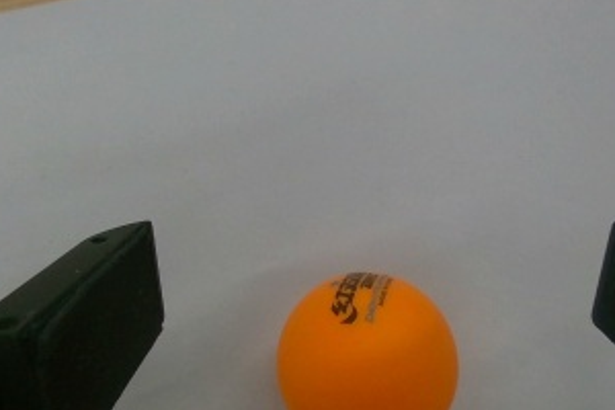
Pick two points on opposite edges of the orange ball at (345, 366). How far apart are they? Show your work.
True size ~ 3.8 cm
Opposite edges: (277, 366), (458, 366)
Size in pixels = 458 - 277 = 181 px
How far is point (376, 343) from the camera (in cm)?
8.5
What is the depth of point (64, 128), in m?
0.150
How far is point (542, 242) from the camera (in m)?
0.145
